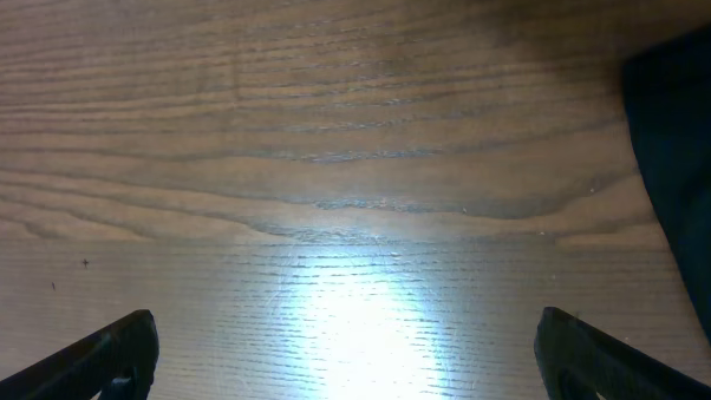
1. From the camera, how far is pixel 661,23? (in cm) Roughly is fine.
17 centimeters
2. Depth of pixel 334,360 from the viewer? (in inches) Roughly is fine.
9 inches
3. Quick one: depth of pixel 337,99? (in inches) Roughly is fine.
8 inches
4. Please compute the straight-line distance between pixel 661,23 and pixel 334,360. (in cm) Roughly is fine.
24 centimeters
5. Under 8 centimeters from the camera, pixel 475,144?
nope
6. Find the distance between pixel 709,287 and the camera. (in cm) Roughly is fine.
18 centimeters
